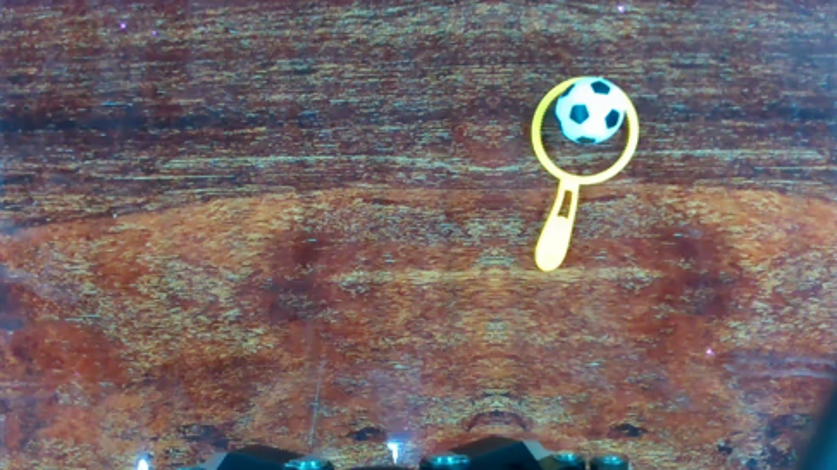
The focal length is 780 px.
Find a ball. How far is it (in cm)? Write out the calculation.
Position in the image: (591, 104)
Edge pixels: (555, 111), (624, 111)
Size in pixels = 624 - 555 = 69 px
Actual size ≈ 3.5 cm
Depth = focal length · actual size / size in pixels = 780 · 3.5 / 69 = 39.6 cm
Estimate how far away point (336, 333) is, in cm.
43.6
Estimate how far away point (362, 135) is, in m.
0.434
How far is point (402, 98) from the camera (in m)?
0.434
